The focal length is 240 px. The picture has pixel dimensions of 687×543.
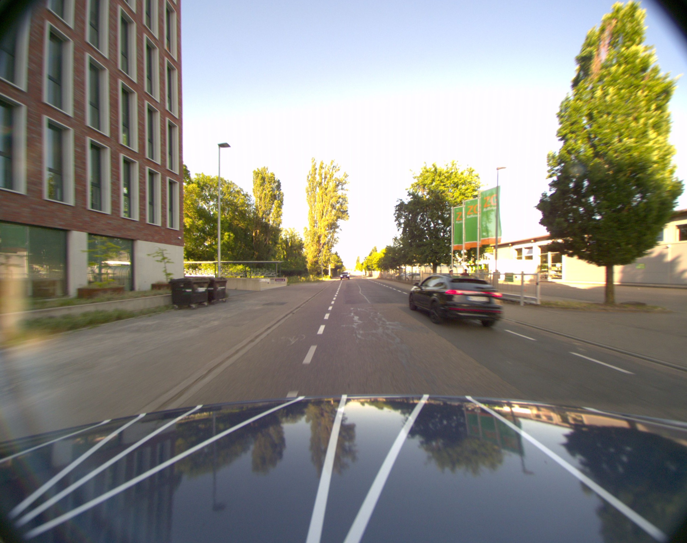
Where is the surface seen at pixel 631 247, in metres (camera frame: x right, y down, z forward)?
(12.13, -1.13, 10.21)

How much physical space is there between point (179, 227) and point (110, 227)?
4.24 meters

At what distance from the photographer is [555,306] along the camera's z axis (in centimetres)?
1080

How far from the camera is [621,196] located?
32.1 ft

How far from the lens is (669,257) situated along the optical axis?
71.0ft

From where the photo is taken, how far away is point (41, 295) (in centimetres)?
976

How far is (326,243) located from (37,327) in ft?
175

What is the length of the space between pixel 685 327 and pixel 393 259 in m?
33.0

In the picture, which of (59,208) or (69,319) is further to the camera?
(59,208)

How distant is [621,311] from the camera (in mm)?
10081

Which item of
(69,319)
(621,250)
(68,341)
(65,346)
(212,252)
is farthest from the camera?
(212,252)

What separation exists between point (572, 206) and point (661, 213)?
2.85 meters

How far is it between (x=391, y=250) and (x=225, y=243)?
111 ft

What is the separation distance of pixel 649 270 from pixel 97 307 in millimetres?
40084

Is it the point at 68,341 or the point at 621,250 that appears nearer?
the point at 68,341

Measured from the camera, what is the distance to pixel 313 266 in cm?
5828

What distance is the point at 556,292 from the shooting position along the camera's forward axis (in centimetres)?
1849

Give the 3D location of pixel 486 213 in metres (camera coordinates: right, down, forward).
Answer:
(9.17, -3.90, 15.59)

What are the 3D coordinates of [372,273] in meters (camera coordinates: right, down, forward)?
(8.86, -0.33, 76.56)

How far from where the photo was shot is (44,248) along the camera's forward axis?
26.5m

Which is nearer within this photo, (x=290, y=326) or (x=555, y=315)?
(x=290, y=326)

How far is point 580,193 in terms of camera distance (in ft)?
34.4

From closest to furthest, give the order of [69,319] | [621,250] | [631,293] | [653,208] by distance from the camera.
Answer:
[69,319] → [653,208] → [621,250] → [631,293]
